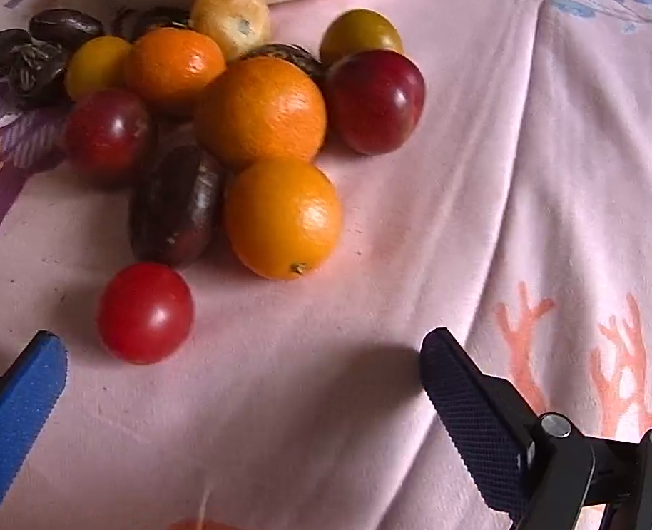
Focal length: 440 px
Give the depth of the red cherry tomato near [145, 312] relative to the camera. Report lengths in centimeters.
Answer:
~10.8 cm
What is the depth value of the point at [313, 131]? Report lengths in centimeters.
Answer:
~14.2 cm
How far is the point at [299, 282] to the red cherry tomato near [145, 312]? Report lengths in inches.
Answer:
~2.0 in
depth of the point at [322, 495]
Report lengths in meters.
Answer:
~0.105 m
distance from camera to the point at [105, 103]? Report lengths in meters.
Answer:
~0.138 m
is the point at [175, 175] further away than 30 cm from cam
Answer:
no
